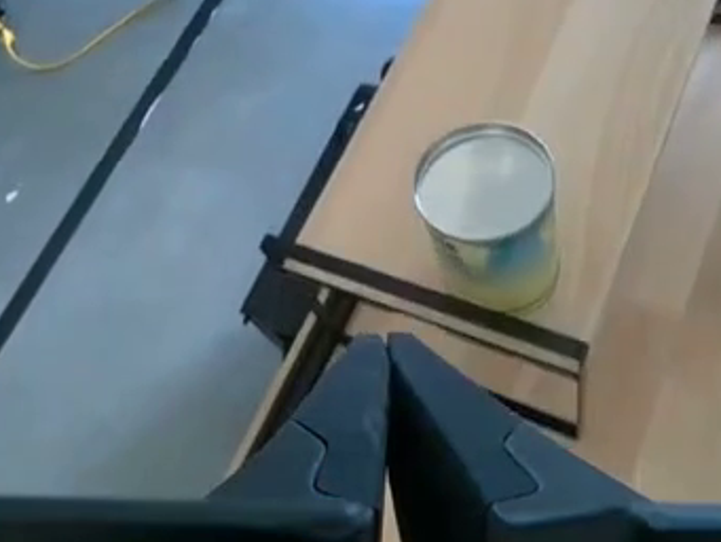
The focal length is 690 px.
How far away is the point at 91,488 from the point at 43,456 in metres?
0.17

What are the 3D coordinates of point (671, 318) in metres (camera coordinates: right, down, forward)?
(0.230, 0.035, 0.525)

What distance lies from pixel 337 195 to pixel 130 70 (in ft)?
6.32

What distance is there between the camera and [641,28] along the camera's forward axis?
467 mm

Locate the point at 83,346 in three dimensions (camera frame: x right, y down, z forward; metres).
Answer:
(-0.714, 0.193, 1.722)

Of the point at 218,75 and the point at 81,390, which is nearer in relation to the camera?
the point at 81,390

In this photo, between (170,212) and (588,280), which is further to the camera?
(170,212)

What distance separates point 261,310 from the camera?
1093 mm

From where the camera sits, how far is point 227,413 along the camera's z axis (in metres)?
1.54

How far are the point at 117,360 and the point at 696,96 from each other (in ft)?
4.75

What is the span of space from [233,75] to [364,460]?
6.806 feet

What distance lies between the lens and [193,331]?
5.423 feet

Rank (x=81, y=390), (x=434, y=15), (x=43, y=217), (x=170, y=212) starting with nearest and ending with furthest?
(x=434, y=15)
(x=81, y=390)
(x=170, y=212)
(x=43, y=217)

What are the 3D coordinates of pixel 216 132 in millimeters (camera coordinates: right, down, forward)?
(-415, -397, 1928)

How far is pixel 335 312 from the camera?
0.58 m

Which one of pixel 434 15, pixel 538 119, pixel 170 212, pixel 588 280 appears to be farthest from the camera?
pixel 170 212

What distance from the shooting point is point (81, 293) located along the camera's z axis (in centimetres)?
180.2

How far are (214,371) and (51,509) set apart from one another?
1606mm

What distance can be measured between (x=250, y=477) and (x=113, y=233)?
1.93m

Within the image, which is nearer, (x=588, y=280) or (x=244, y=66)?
(x=588, y=280)

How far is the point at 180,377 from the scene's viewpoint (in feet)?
5.27

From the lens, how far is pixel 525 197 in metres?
0.33

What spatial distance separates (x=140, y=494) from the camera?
1506 millimetres
